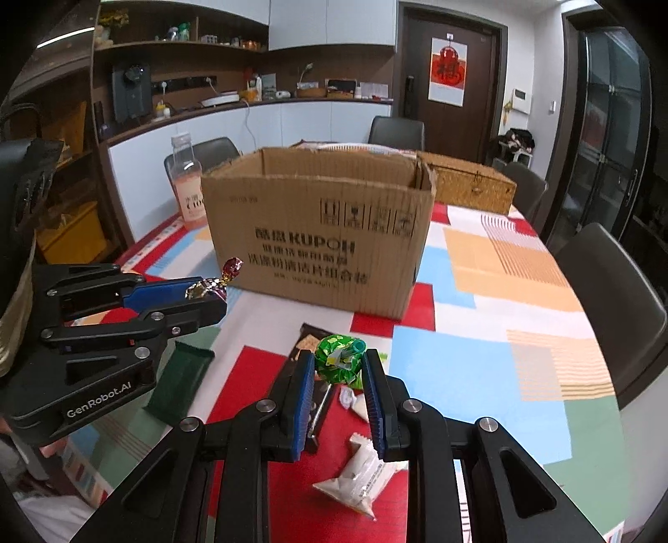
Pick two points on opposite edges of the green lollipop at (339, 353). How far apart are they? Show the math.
Physical size: about 2.3 cm
Edge pixels: (337, 383), (341, 335)
Size in the image = sqrt((341 - 337)^2 + (383 - 335)^2) = 48 px
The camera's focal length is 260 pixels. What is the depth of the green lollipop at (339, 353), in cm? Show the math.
Distance from the camera = focal length * physical size / size in the image = 260 * 2.3 / 48 = 12.5 cm
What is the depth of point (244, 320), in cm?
28.0
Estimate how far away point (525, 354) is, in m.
0.244
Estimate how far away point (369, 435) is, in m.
0.188
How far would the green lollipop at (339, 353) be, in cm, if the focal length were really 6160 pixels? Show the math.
Distance from the camera = focal length * physical size / size in the image = 6160 * 2.3 / 48 = 295.2 cm
